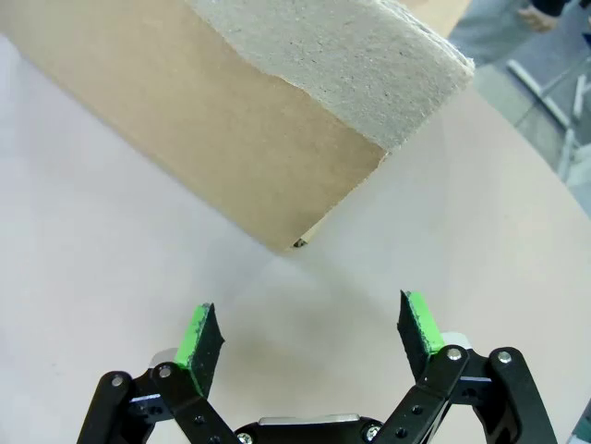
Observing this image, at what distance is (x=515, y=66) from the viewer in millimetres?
1316

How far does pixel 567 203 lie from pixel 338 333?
304 millimetres

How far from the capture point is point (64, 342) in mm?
223

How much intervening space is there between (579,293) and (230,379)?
0.385 meters

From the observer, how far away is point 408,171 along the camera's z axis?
0.274m

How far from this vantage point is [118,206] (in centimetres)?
24.2

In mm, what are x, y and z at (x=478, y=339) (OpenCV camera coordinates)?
(167, 100, 265)

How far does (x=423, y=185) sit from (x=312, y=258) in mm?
116

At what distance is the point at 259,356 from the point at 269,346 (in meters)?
0.011

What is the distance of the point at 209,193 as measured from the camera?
234 mm

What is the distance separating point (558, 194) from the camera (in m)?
0.296

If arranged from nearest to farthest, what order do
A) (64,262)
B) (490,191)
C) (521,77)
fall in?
1. (64,262)
2. (490,191)
3. (521,77)

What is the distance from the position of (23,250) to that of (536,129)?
5.972 feet

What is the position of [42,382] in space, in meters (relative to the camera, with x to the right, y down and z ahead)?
(-0.224, 0.136, 0.215)

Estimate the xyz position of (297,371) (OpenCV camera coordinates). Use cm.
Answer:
(0.1, 10.9, 24.4)

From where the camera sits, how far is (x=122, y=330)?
23.2 centimetres

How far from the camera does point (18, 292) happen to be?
0.221 meters

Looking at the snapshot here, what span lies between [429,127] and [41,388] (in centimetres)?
42.9

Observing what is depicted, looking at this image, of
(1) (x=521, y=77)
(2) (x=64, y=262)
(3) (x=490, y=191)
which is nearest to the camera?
(2) (x=64, y=262)

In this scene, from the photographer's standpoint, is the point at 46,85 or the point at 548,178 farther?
the point at 548,178

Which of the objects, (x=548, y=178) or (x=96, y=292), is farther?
(x=548, y=178)

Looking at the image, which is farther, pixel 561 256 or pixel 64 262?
pixel 561 256

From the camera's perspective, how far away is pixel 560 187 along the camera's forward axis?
29.8cm
